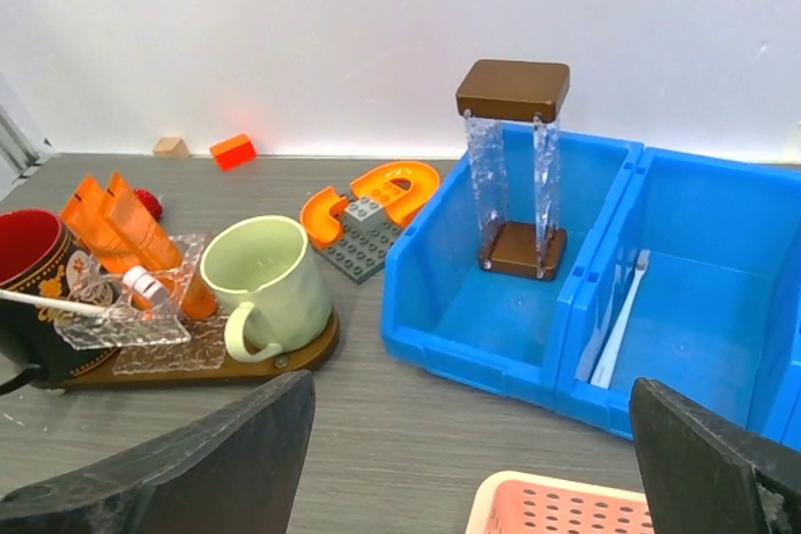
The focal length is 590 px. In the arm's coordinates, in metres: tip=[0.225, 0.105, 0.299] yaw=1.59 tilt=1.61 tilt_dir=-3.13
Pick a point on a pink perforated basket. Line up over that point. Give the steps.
Pink perforated basket: pixel (551, 511)
Spot straight below the gripper: below the image
Offset right in the image: about 0.022 m
Offset up in the image: about 0.073 m
Image right, in the arm's axes = (cos(yaw), sin(yaw)) = (cos(1.59), sin(1.59)) = (-0.019, 1.000)
Image up, in the arm's axes = (-sin(yaw), cos(yaw)) = (-1.000, -0.019)
Move = offset right * image right + offset up * image up = 0.022 * (-0.019, 1.000) + 0.073 * (-1.000, -0.019) = (-0.073, 0.021) m
New position = tip + move = (0.225, 0.105) + (-0.073, 0.021) = (0.152, 0.126) m
Length of the move = sqrt((-0.073)^2 + 0.021^2) = 0.076 m
Already lined up (within 0.02 m)? 0.076 >= 0.02, so no
